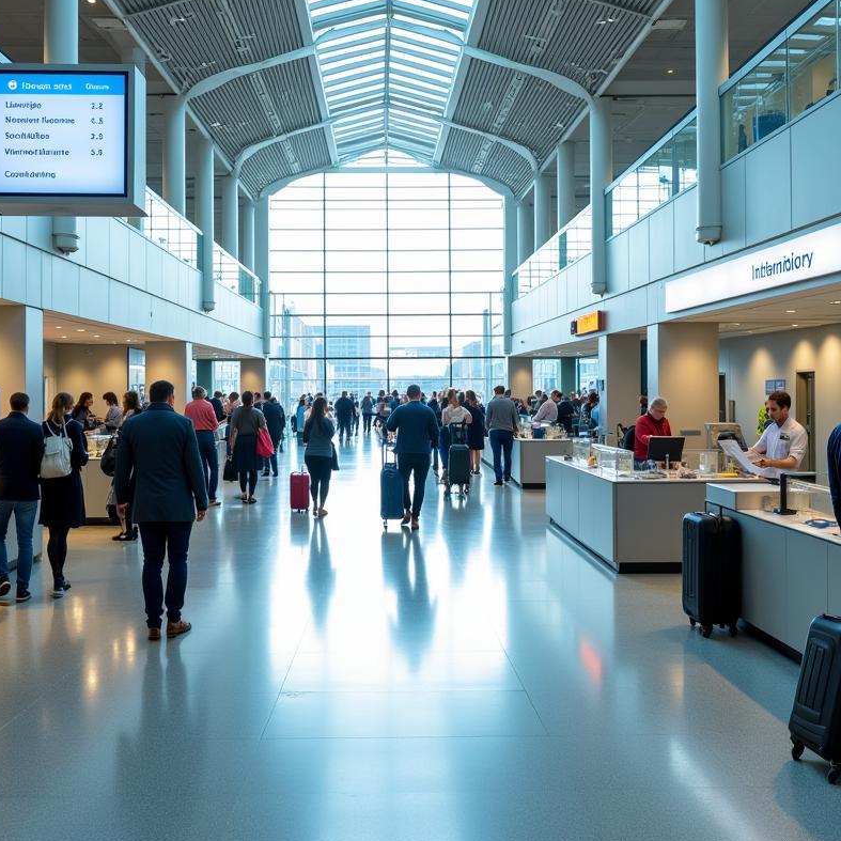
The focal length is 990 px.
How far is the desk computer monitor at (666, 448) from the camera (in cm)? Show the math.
Edge pixels: (648, 450), (683, 450)
Real size ≈ 35.5 cm
Size in pixels = 683 − 648 = 35 px
Distance = focal length × real size ÷ size in pixels = 990 × 35.5 ÷ 35 = 1004.1 cm
